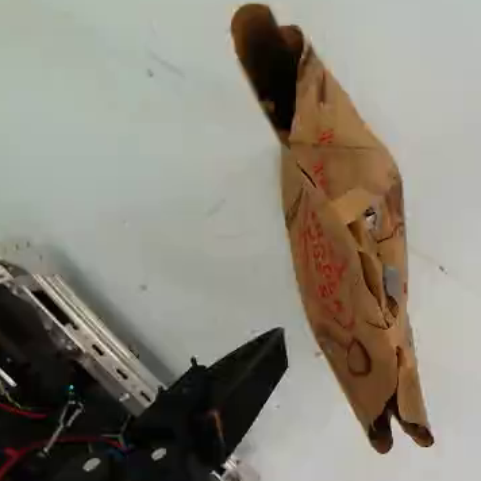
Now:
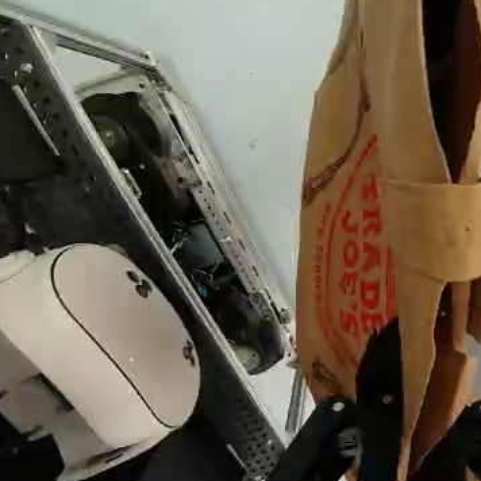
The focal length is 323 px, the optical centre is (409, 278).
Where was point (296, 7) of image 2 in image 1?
[143, 147]
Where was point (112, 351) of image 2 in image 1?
out of view
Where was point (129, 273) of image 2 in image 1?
out of view
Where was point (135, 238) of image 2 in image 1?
out of view
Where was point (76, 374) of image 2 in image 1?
out of view
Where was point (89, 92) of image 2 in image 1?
out of view
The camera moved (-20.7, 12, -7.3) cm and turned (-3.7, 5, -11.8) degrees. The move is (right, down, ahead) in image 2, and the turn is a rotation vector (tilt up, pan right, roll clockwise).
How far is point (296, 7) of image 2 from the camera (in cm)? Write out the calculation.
Match in image 1: (143, 147)
Lens distortion: too large to triangulate
Depth ≈ 49.6 cm
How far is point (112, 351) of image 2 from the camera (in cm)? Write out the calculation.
Match in image 1: out of view, so can't triangulate
Depth ≈ 21.2 cm
